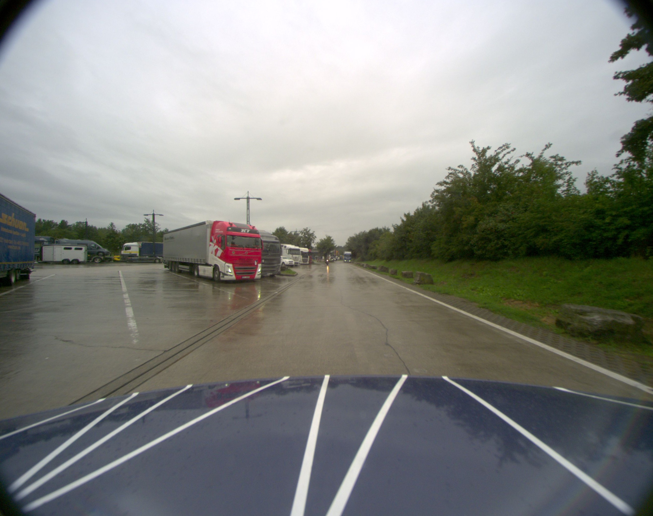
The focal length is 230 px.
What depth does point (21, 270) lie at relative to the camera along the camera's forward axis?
38.0ft

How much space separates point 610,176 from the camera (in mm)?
8633

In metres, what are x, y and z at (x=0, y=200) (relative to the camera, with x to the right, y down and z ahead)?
(-13.35, -2.45, 9.36)

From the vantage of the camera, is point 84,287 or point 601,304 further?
point 84,287

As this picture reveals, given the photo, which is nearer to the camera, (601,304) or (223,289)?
(601,304)

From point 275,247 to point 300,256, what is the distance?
23.5 metres

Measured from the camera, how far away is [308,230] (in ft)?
211

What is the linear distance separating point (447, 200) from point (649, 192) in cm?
808

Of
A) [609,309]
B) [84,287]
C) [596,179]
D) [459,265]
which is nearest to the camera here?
[609,309]

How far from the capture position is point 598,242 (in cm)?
755

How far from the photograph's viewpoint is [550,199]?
1020cm

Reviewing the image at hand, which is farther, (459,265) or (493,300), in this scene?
(459,265)

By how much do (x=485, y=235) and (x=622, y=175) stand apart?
509 cm

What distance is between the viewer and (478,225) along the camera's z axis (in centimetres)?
1316

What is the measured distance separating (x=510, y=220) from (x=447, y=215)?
13.5 feet

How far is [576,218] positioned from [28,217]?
25256mm

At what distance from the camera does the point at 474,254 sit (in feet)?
52.4

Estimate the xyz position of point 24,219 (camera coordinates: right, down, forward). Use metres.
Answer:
(-15.59, -2.13, 11.77)

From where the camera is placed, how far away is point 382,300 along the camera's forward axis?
8584 mm

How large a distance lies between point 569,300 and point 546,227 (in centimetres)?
413

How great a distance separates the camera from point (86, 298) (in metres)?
8.94

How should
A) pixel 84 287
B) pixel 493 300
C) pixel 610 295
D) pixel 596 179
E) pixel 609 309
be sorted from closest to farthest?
pixel 609 309 < pixel 610 295 < pixel 493 300 < pixel 596 179 < pixel 84 287

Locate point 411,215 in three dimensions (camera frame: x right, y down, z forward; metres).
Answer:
(10.44, -5.68, 28.64)
